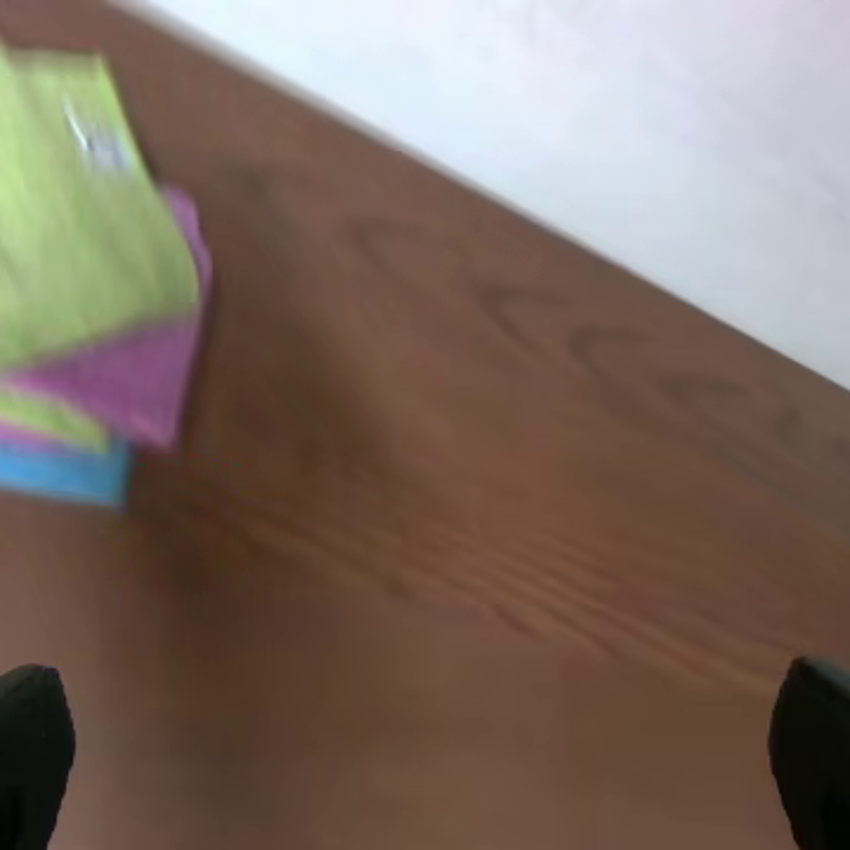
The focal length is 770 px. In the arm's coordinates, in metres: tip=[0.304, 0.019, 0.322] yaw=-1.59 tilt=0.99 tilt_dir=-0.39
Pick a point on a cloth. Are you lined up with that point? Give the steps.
Cloth: at (79, 475)
Going straight down, the gripper lands at: (61, 756)
Gap right in the picture ≈ -0.018 m, after correcting for the viewing angle (in raw pixels, the point is right of the landing spot)
Gap up in the picture ≈ 0.135 m
Picture right, in the arm's axes = (cos(yaw), sin(yaw)) = (cos(-1.59), sin(-1.59)) = (-0.019, -1.000)
Picture up, in the arm's axes = (-sin(yaw), cos(yaw)) = (1.000, -0.019)
Move = gap right × picture right + gap up × picture up = -0.018 × (-0.019, -1.000) + 0.135 × (1.000, -0.019) = (0.135, 0.015) m
New position = tip + move = (0.304, 0.019) + (0.135, 0.015) = (0.439, 0.034) m
Length of the move = √(0.135² + 0.015²) = 0.136 m
Lined up (within 0.02 m)? 0.136 ≥ 0.02, so no
